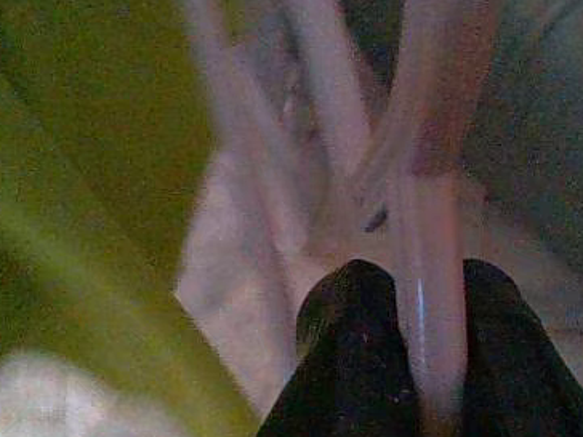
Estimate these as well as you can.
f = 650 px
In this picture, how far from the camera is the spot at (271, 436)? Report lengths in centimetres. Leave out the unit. 6.3
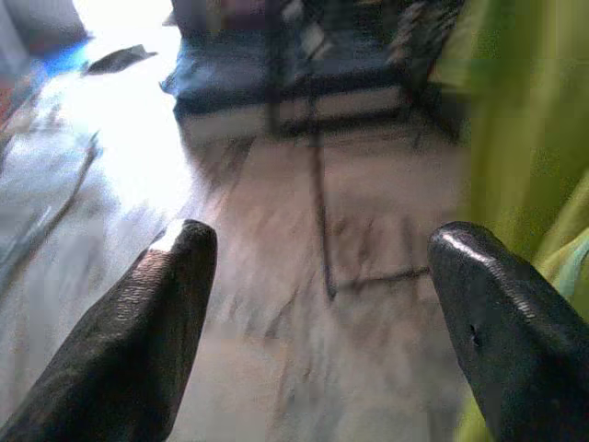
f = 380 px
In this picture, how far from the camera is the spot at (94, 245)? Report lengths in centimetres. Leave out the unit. 102.3
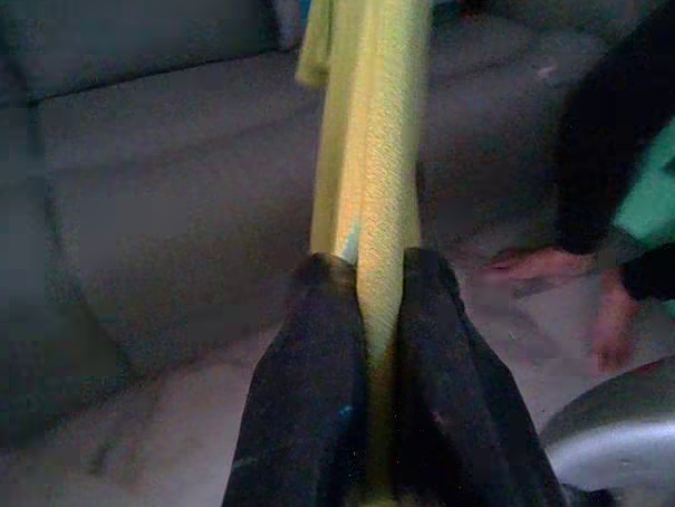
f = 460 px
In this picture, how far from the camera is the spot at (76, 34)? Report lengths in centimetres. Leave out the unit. 82.5
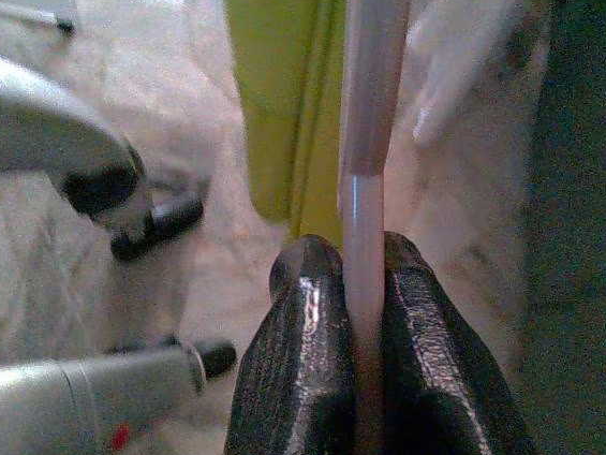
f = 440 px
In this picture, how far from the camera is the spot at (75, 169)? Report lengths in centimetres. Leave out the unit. 44.3
